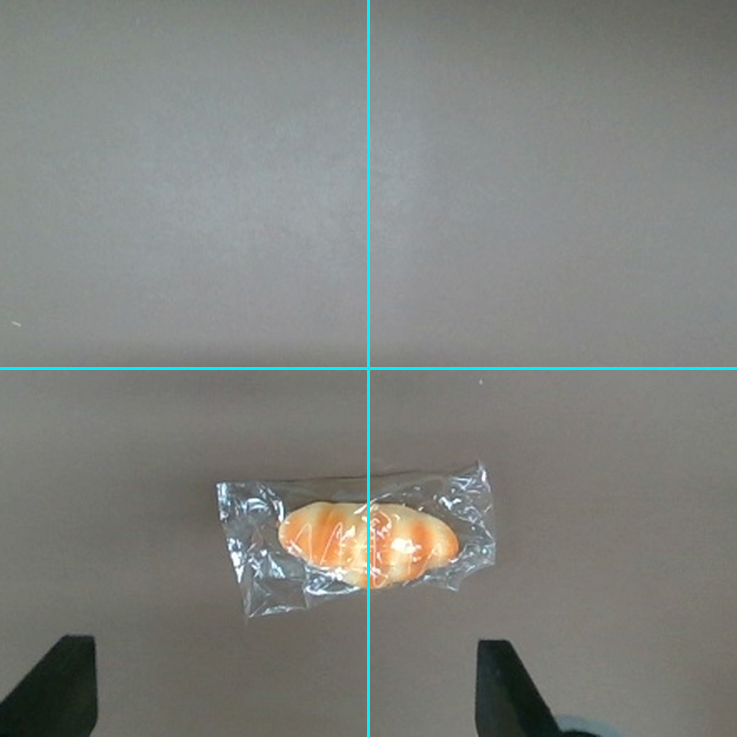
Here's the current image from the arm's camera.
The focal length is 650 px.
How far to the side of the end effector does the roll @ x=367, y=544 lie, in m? To be in line with the roll @ x=367, y=544, the fingertips should slide 0.040 m to the right.
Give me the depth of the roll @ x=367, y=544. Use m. The depth at the roll @ x=367, y=544 is 0.458 m.
